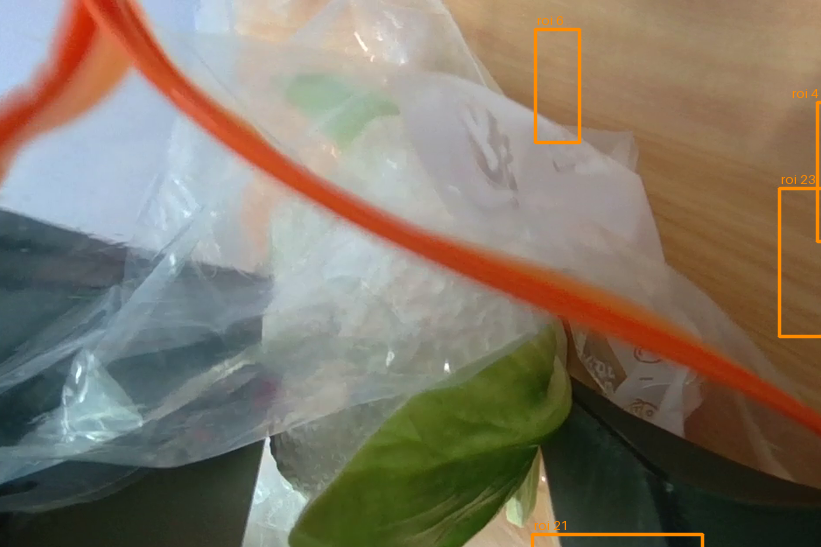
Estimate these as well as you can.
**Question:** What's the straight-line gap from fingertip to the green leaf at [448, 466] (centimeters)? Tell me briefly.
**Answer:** Around 4.6cm, I'd say.

